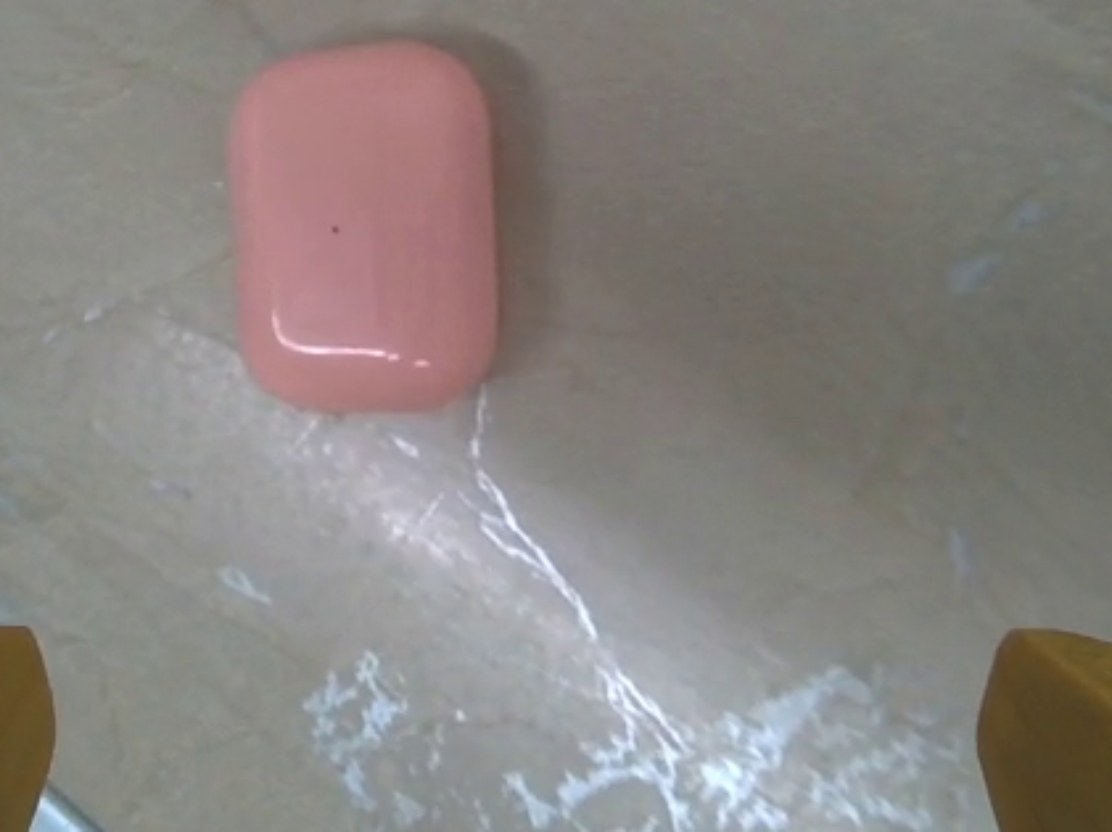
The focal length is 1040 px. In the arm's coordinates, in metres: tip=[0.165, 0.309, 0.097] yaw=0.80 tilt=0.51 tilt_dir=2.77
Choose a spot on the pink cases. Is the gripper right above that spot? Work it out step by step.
Pink cases: at (360, 223)
Where the gripper would land: (622, 503)
Gap right in the picture ≈ -0.039 m
Gap up in the picture ≈ 0.046 m
Picture right, in the arm's axes = (cos(yaw), sin(yaw)) = (cos(0.80), sin(0.80)) = (0.697, 0.717)
Picture up, in the arm's axes = (-sin(yaw), cos(yaw)) = (-0.717, 0.697)
Move = gap right × picture right + gap up × picture up = -0.039 × (0.697, 0.717) + 0.046 × (-0.717, 0.697) = (-0.060, 0.004) m
Goal = tip + move = (0.165, 0.309) + (-0.060, 0.004) = (0.105, 0.313) m
Distance to move = √((-0.060)² + 0.004²) = 0.060 m
Lined up (within 0.02 m)? 0.060 ≥ 0.02, so no
